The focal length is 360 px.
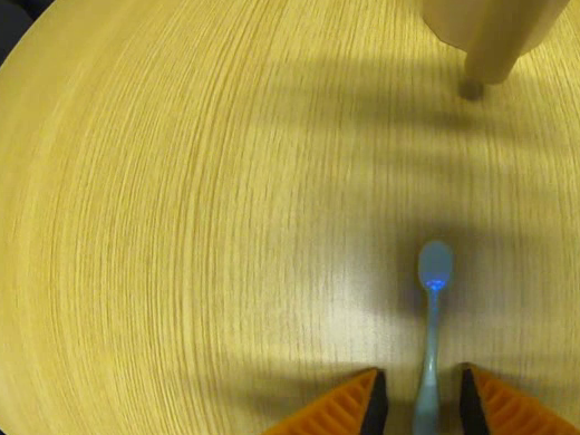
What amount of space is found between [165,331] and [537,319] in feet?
0.626

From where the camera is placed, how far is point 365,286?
0.155m

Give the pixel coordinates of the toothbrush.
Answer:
(426,385)

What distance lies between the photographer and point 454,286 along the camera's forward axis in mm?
143

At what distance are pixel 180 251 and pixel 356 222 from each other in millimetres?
95

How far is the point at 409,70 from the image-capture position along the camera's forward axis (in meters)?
0.174

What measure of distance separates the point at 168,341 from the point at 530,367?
18.6 cm

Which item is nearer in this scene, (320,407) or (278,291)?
(320,407)

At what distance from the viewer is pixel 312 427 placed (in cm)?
9.6

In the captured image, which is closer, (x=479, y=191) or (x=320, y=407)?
(x=320, y=407)

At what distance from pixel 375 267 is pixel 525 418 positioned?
0.317 ft

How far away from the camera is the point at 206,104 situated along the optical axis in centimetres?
20.5

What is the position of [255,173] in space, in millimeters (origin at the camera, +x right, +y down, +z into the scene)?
(-18, -25, 183)

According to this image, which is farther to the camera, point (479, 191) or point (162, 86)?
point (162, 86)

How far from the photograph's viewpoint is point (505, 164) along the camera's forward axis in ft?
0.489

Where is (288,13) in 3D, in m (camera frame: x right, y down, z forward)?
(-0.016, -0.154, 0.209)

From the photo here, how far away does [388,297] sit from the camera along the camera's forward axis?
15.0 centimetres

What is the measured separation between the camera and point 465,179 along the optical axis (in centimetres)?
15.3
